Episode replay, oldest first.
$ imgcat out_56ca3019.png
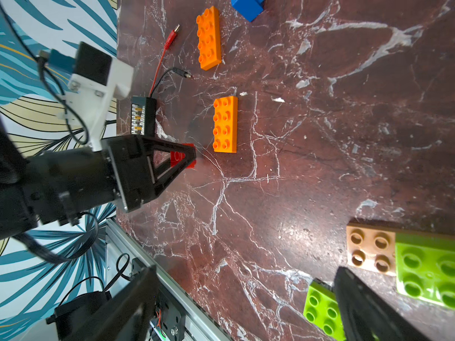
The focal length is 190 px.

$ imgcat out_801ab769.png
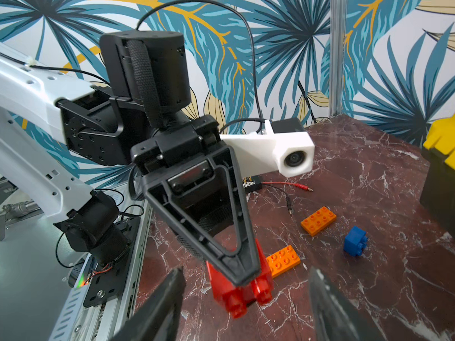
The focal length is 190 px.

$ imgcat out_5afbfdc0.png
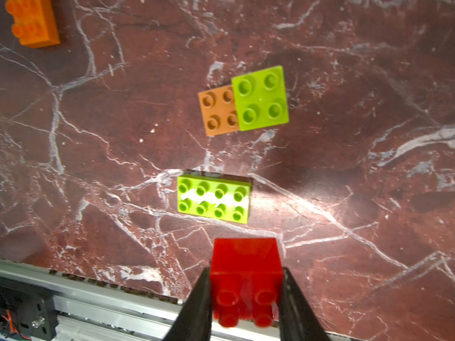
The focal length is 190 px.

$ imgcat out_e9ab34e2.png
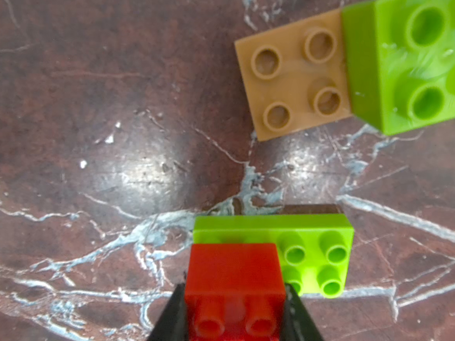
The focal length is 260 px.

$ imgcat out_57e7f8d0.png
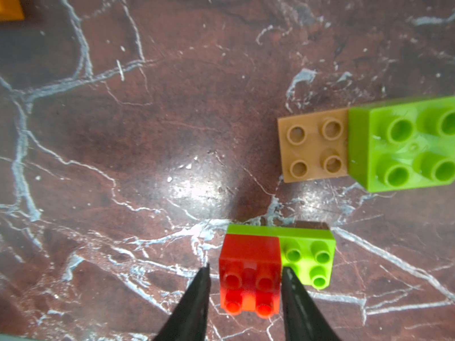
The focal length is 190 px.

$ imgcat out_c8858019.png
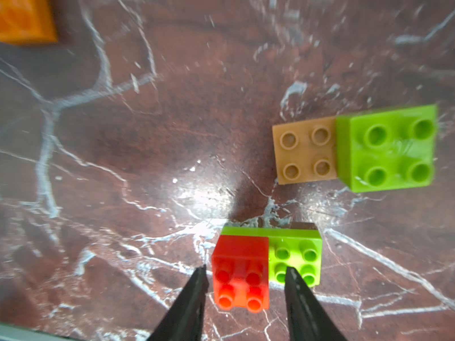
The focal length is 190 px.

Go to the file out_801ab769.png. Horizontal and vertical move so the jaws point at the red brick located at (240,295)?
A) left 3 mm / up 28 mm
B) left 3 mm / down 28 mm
B) left 3 mm / down 28 mm

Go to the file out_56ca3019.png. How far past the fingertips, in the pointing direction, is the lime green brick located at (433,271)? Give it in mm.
14 mm

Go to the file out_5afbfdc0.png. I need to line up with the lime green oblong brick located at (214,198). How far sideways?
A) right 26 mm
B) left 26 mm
B) left 26 mm

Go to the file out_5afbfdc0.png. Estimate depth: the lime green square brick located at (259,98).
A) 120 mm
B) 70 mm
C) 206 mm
A) 120 mm

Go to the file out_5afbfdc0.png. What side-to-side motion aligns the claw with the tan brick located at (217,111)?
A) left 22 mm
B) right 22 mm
A) left 22 mm

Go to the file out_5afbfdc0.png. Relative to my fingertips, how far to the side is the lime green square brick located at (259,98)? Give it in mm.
right 8 mm

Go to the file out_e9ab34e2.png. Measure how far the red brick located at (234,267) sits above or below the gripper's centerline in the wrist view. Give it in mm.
up 15 mm

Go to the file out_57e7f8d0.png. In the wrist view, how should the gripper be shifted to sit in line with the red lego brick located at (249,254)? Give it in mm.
right 2 mm / up 6 mm

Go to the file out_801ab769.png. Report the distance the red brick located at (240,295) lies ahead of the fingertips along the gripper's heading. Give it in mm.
9 mm

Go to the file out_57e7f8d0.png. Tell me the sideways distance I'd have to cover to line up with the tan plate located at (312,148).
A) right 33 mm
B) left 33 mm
A) right 33 mm

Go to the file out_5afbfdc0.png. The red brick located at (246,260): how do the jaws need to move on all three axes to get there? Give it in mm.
right 0 mm / up 16 mm / back 4 mm

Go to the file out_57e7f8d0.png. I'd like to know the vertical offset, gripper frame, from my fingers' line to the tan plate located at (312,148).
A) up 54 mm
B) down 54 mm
A) up 54 mm

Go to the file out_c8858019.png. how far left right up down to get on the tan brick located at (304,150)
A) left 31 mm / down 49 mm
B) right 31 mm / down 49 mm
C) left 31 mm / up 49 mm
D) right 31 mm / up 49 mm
D) right 31 mm / up 49 mm

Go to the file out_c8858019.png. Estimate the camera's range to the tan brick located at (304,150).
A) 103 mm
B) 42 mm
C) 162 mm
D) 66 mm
A) 103 mm

